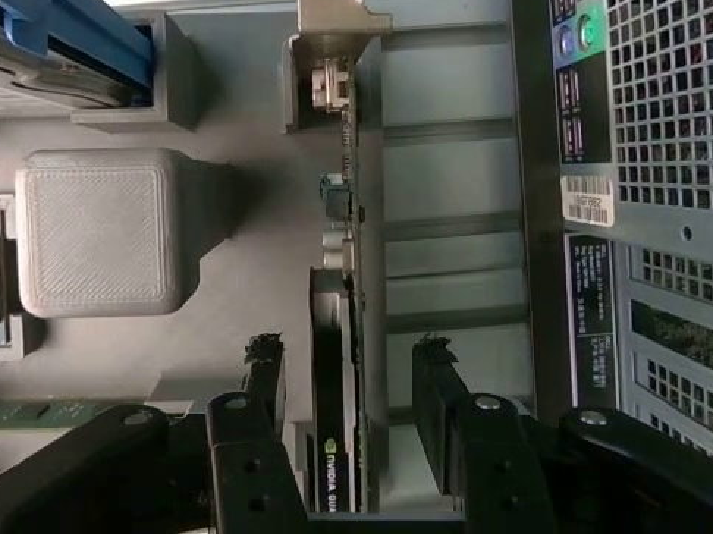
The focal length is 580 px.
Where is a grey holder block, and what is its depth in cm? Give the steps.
Location: (118, 225)
Opposite edges: (123, 150), (127, 314)
Apparent size = √((127 - 123)² + (314 - 150)²) = 164 px
Real size ≈ 2.8 cm
Depth = focal length · real size / apparent size = 580 · 2.8 / 164 = 9.9 cm
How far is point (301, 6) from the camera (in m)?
0.12
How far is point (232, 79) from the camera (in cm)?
23.6
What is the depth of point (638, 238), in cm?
17.7
